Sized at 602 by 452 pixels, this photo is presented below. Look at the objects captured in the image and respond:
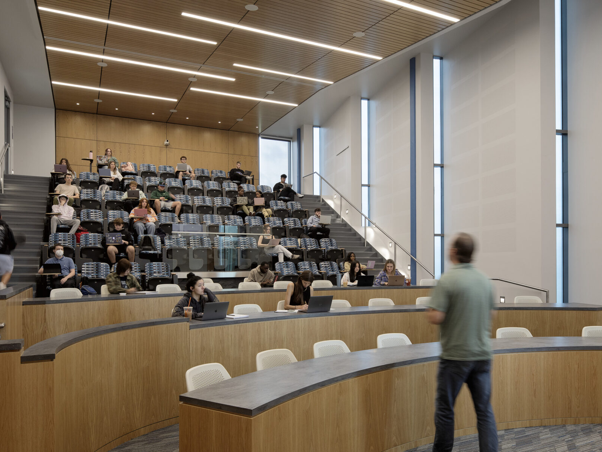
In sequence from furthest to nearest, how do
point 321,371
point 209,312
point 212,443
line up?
1. point 209,312
2. point 321,371
3. point 212,443

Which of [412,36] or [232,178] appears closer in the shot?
[412,36]

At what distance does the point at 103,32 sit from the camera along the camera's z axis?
1084cm

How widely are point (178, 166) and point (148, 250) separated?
6857 mm

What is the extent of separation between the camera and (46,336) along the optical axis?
19.5ft

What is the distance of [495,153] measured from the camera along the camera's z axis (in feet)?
37.5

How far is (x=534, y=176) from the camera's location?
10.2 m

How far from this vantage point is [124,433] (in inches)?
168

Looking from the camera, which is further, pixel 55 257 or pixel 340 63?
pixel 340 63

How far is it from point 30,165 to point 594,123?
53.1 feet

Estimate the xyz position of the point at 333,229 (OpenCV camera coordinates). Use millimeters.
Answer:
(1014, 113, 15796)

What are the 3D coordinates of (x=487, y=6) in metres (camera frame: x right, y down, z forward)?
(3.54, -4.17, 9.53)

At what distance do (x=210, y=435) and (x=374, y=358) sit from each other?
65.7 inches

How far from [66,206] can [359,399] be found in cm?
943

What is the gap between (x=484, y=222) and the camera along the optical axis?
1175 cm

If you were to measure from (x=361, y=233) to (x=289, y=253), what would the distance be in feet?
16.3

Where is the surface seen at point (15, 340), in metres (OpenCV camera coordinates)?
(-1.74, 0.70, 3.05)

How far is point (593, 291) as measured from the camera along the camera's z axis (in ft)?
31.8

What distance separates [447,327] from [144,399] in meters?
2.77

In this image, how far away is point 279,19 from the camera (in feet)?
33.0

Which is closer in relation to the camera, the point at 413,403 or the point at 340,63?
the point at 413,403

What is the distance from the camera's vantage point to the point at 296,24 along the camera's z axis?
10.3m

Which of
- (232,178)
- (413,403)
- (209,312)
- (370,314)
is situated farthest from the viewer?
(232,178)
